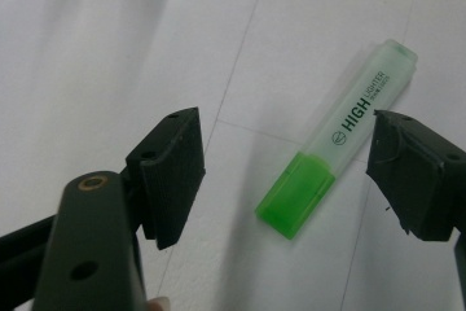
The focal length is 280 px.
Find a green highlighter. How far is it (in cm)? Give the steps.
Position in the image: (333, 152)
Endpoints: (272, 225), (405, 48)
Size in the image = sqrt((405 - 272)**2 + (225 - 48)**2) = 221 px
Actual size ~ 11.6 cm
Distance from the camera = focal length * actual size / size in the image = 280 * 11.6 / 221 = 14.7 cm
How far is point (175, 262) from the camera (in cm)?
14.9
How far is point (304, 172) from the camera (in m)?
0.14
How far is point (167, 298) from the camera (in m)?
0.14
